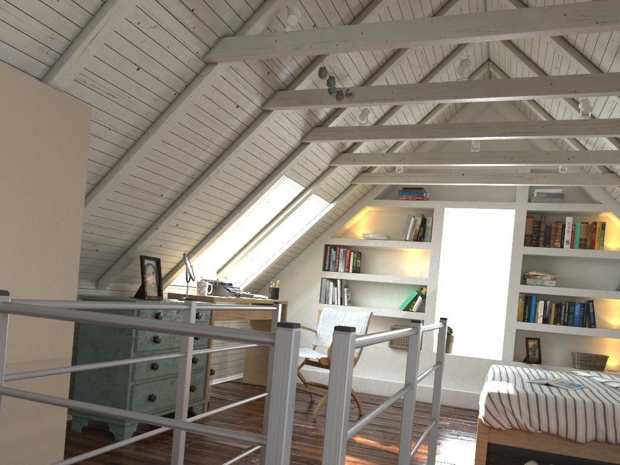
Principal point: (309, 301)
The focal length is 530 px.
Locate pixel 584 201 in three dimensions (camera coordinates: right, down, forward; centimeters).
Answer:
(240, -88, 465)

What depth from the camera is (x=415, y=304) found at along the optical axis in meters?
4.97

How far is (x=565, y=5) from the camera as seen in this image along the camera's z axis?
1856 millimetres

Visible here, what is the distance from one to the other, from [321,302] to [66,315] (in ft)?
14.1

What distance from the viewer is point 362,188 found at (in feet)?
16.2

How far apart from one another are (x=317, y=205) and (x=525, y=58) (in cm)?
197

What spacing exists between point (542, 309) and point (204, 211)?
299 centimetres

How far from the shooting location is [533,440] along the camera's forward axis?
2904mm

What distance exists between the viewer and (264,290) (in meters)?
5.46

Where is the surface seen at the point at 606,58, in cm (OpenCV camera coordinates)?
(155, -127, 278)

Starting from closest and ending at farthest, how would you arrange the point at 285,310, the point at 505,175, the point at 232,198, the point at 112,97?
the point at 112,97 → the point at 232,198 → the point at 505,175 → the point at 285,310

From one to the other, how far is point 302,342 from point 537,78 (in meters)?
3.40

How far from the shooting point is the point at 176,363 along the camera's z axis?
3.24m

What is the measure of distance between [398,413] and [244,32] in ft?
9.72

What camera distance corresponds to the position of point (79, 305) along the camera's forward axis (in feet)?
4.57

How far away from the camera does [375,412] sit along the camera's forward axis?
3.79 ft

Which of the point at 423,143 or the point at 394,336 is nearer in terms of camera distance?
the point at 394,336

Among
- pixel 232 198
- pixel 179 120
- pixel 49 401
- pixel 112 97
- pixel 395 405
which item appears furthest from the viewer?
pixel 395 405

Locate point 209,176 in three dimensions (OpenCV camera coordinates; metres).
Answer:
(-0.59, -0.73, 3.09)

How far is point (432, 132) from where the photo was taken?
319 cm

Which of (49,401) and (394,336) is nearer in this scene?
(49,401)

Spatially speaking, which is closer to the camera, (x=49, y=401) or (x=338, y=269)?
(x=49, y=401)

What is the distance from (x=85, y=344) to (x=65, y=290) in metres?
0.98
